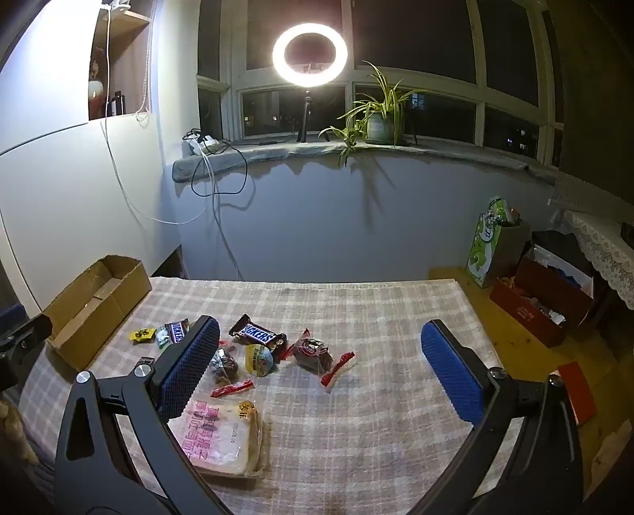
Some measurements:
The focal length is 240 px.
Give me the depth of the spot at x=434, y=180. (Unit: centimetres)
roughly 71.0 cm

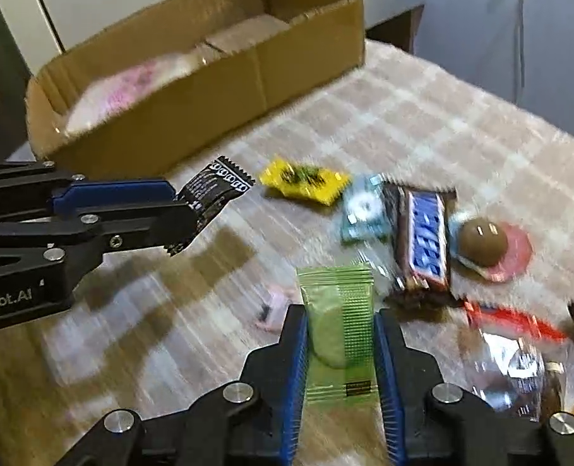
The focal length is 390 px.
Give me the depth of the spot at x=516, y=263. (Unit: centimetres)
roughly 16.9 cm

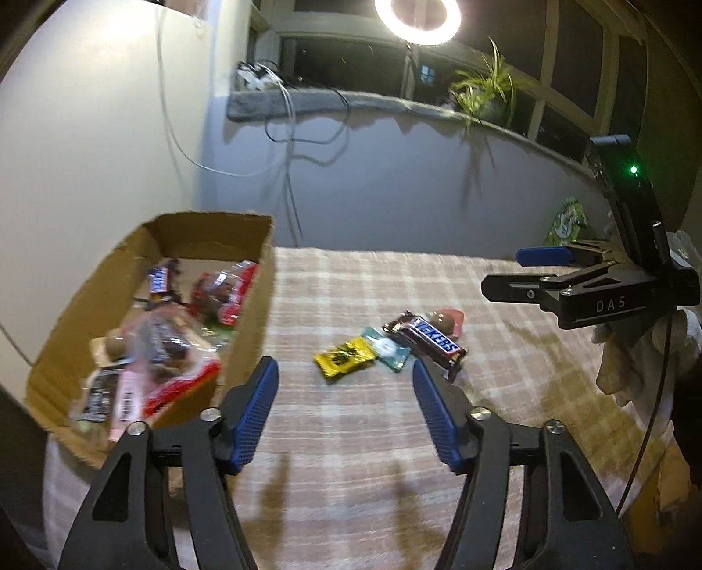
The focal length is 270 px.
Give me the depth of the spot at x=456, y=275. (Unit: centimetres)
roughly 32.8 cm

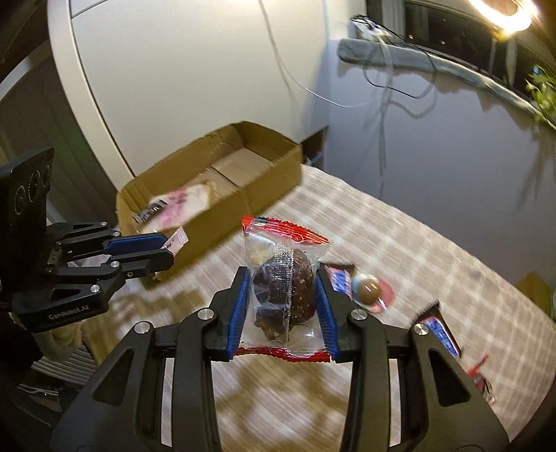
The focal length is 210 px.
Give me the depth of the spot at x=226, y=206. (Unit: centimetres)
roughly 23.9 cm

